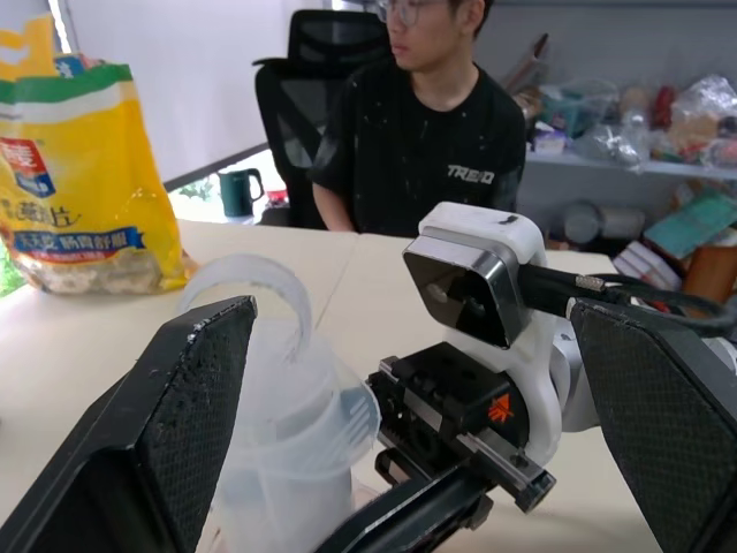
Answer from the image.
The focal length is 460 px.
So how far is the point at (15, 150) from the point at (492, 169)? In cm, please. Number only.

75.1

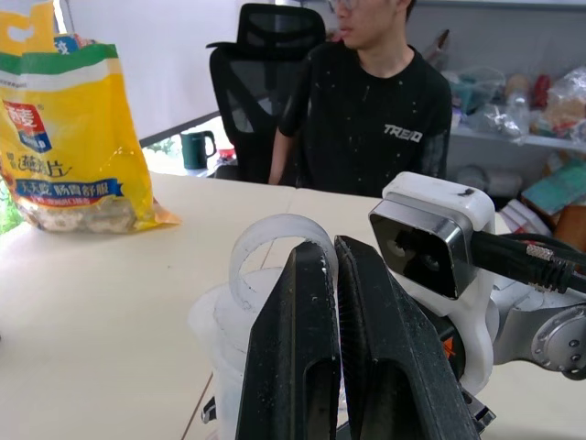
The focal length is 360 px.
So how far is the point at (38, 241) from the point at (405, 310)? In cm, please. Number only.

55.0

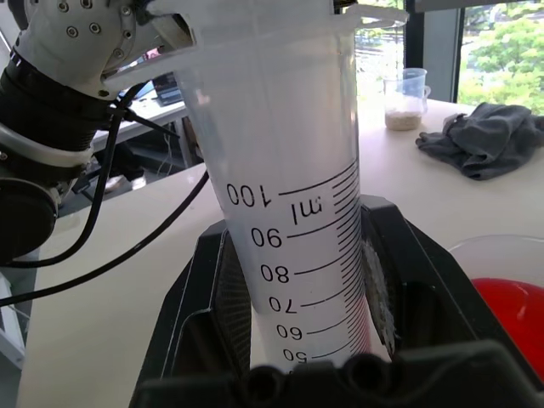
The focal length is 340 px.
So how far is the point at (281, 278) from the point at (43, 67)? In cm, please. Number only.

18.4

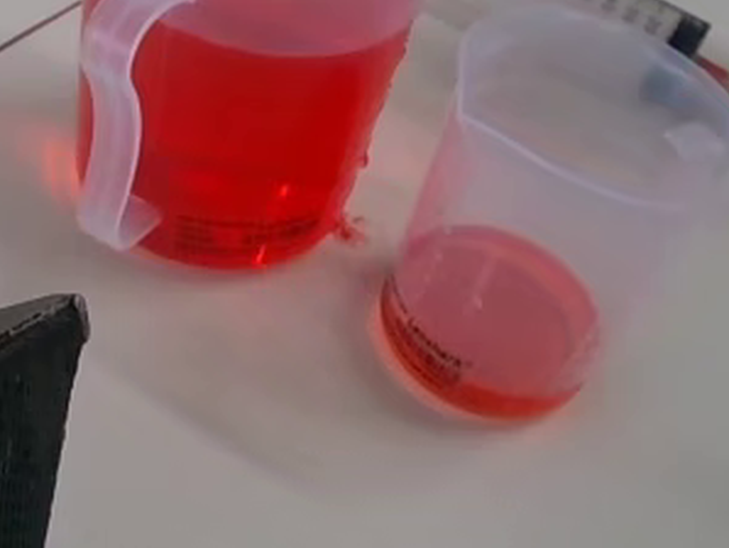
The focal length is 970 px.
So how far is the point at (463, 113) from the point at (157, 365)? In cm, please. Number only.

10.1

